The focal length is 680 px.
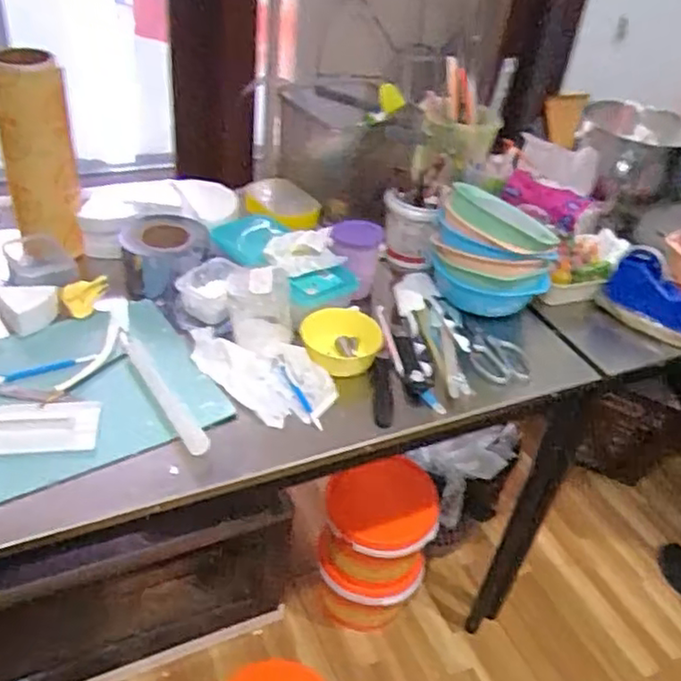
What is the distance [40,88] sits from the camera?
89.6cm

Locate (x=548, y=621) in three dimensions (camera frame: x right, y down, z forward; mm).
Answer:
(449, 607, 1458)

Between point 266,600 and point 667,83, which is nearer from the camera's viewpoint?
point 266,600

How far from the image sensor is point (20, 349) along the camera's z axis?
91.7 centimetres

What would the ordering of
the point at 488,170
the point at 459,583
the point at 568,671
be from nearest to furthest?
1. the point at 488,170
2. the point at 568,671
3. the point at 459,583

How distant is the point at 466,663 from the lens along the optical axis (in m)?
1.372

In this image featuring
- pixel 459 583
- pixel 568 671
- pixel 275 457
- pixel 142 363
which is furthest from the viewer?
pixel 459 583

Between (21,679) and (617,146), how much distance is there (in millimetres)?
1410

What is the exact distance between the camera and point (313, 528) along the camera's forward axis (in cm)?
141.9

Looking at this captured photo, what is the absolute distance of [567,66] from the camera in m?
1.656

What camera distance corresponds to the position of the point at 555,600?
1.502m

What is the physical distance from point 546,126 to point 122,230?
0.913 meters

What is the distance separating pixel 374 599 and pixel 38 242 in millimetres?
887

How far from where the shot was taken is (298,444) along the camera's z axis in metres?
0.838

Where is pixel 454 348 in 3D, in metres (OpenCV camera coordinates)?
(0.171, 0.011, 1.013)

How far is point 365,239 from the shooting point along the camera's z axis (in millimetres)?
1041

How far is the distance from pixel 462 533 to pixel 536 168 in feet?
2.614

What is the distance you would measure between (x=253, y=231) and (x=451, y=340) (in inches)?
14.12

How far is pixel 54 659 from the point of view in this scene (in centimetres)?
121.0

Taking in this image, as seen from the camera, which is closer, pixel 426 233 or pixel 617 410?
pixel 426 233

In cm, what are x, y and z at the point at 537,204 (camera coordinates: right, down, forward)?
(37.5, -26.0, 128.6)

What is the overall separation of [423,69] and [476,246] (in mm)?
1825
